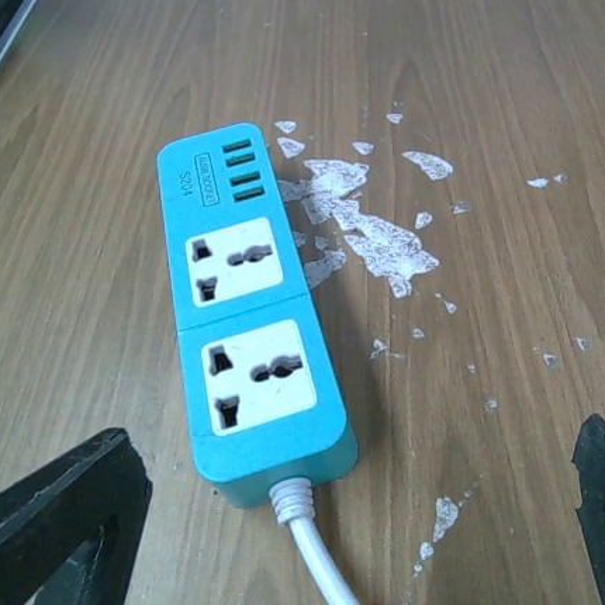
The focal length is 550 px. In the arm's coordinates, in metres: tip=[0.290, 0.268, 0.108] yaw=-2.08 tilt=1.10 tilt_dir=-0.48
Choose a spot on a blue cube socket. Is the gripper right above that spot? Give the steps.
Blue cube socket: at (266, 414)
Where the gripper would land: (381, 555)
Error right in the image ≈ -0.034 m
Error up in the image ≈ 0.036 m
Image right, in the arm's axes = (cos(yaw), sin(yaw)) = (cos(-2.08), sin(-2.08)) = (-0.487, -0.873)
Image up, in the arm's axes = (-sin(yaw), cos(yaw)) = (0.873, -0.487)
Move = error right × image right + error up × image up = -0.034 × (-0.487, -0.873) + 0.036 × (0.873, -0.487) = (0.048, 0.012) m
Goal = tip + move = (0.290, 0.268) + (0.048, 0.012) = (0.338, 0.280) m
Distance to move = √(0.048² + 0.012²) = 0.049 m
Lined up (within 0.02 m)? 0.049 ≥ 0.02, so no
